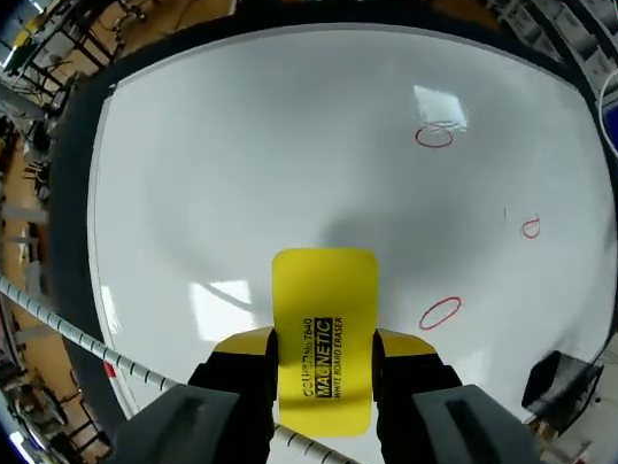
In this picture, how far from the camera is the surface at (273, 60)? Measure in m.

0.199 meters

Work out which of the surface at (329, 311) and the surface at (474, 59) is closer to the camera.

the surface at (329, 311)

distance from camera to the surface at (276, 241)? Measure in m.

0.189 meters

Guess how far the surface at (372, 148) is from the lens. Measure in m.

0.191 meters

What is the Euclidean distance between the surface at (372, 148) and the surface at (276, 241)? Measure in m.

0.111 meters

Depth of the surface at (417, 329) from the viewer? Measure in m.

0.182 meters

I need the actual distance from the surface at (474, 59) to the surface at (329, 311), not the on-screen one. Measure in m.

0.340 meters

